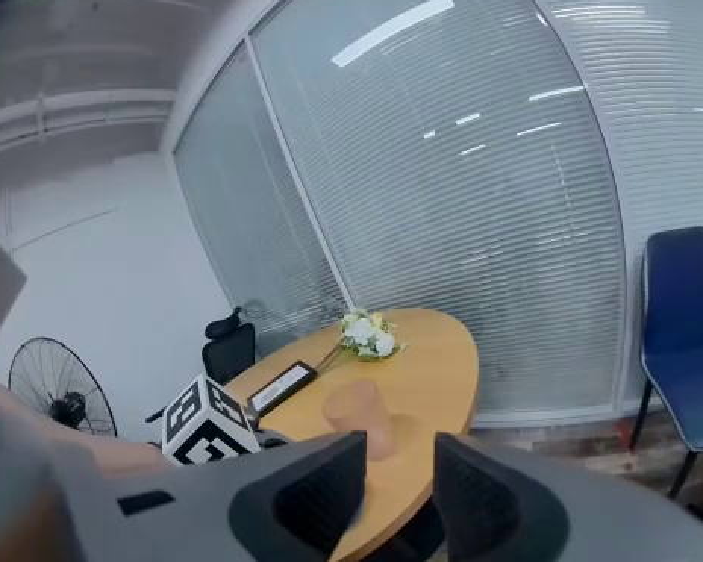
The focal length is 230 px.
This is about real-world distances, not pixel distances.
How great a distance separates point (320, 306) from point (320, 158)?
2.295 feet

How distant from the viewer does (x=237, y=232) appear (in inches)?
55.27

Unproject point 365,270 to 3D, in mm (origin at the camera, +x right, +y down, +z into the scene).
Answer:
(60, -46, 983)

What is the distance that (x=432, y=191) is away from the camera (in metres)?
0.74

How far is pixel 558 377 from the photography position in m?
0.62

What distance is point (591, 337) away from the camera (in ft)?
1.72

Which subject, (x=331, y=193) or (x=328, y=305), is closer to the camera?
(x=331, y=193)

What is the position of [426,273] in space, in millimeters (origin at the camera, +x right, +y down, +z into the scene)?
(280, -34, 835)

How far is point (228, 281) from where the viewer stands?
1.64 metres

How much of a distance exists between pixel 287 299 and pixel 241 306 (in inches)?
21.17

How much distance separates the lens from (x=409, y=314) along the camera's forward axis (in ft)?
2.54

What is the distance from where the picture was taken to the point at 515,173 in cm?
57.3

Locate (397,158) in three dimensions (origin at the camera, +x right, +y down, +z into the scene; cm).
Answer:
(14.9, -44.0, 77.4)

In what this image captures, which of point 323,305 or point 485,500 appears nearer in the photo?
point 485,500

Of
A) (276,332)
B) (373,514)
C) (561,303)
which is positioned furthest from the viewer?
(276,332)

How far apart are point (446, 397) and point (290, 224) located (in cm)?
105.8

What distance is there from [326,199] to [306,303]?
557 mm

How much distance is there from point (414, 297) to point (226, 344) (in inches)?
50.02

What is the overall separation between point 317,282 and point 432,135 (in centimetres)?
81.0

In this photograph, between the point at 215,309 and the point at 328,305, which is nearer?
the point at 328,305

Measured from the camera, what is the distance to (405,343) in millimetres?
570

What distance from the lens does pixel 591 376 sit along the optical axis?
21.15 inches

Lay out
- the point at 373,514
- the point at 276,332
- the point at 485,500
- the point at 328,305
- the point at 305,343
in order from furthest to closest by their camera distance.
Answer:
the point at 276,332
the point at 328,305
the point at 305,343
the point at 373,514
the point at 485,500
